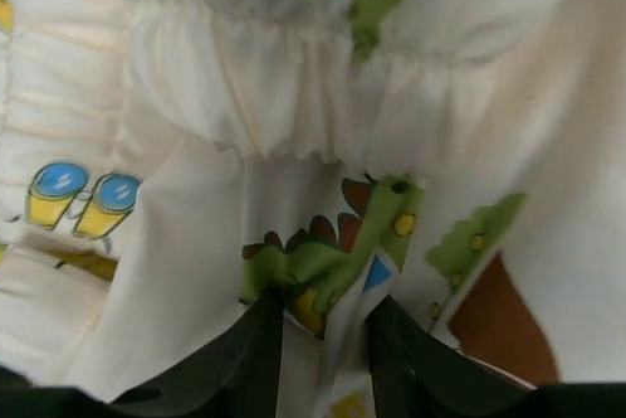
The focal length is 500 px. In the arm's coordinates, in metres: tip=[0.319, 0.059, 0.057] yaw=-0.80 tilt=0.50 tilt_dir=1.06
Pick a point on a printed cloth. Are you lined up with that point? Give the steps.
Printed cloth: pixel (299, 86)
Where the gripper would land: (324, 302)
Offset right in the picture ≈ -0.001 m
Offset up in the picture ≈ 0.065 m
Picture right, in the arm's axes = (cos(yaw), sin(yaw)) = (cos(-0.80), sin(-0.80)) = (0.697, -0.717)
Picture up, in the arm's axes = (-sin(yaw), cos(yaw)) = (0.717, 0.697)
Move = offset right × picture right + offset up × picture up = -0.001 × (0.697, -0.717) + 0.065 × (0.717, 0.697) = (0.046, 0.046) m
Target = tip + move = (0.319, 0.059) + (0.046, 0.046) = (0.365, 0.105) m
Length of the move = √(0.046² + 0.046²) = 0.065 m
Lined up (within 0.02 m)? 0.065 ≥ 0.02, so no
